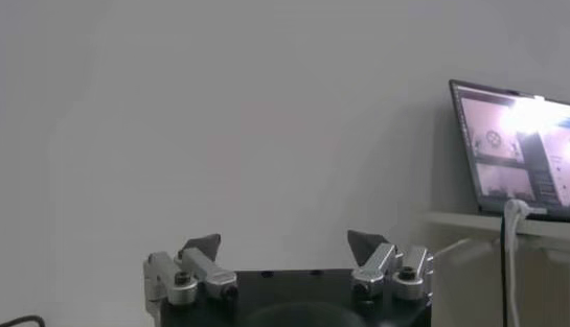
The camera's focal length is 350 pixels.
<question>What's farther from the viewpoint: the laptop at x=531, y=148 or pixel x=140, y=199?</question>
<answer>the laptop at x=531, y=148</answer>
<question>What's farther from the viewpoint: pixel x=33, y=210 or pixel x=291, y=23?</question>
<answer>pixel x=291, y=23</answer>
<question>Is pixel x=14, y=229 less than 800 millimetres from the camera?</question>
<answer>yes</answer>
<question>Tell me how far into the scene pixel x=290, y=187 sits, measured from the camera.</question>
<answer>609 millimetres</answer>
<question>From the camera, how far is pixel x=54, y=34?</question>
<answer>520 millimetres</answer>
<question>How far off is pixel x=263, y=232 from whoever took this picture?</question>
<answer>586 millimetres</answer>
